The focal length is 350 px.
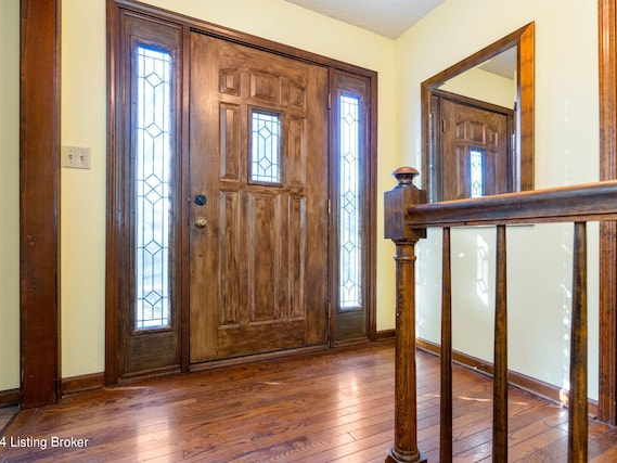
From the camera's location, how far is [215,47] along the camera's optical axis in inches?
84.6

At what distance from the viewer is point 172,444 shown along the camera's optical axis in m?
1.34

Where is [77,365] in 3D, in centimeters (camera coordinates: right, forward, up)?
(-120, 182, -70)

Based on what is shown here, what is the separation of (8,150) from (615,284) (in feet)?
9.33

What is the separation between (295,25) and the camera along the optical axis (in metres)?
2.39

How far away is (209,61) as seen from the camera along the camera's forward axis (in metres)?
2.13

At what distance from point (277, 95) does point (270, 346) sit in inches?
65.9

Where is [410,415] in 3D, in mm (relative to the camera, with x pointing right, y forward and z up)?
(302, 1017, -544)

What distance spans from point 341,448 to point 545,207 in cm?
113

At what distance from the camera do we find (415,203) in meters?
1.02

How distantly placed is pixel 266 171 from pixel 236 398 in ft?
4.46

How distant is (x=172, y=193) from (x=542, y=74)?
211 centimetres

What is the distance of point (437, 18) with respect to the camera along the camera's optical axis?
7.83 ft

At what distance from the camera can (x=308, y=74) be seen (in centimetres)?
243

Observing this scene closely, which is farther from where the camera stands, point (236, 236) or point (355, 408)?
point (236, 236)

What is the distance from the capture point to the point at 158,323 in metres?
2.02

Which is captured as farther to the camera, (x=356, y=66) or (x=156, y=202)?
(x=356, y=66)

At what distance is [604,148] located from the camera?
150cm

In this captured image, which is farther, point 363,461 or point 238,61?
point 238,61

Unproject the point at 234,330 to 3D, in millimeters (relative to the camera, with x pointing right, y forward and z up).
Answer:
(-465, 2191, -623)

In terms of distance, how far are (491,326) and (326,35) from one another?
2.26 metres

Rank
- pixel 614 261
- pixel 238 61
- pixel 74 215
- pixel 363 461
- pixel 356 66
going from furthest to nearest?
pixel 356 66, pixel 238 61, pixel 74 215, pixel 614 261, pixel 363 461

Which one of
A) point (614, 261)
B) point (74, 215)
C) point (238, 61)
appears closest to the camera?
point (614, 261)
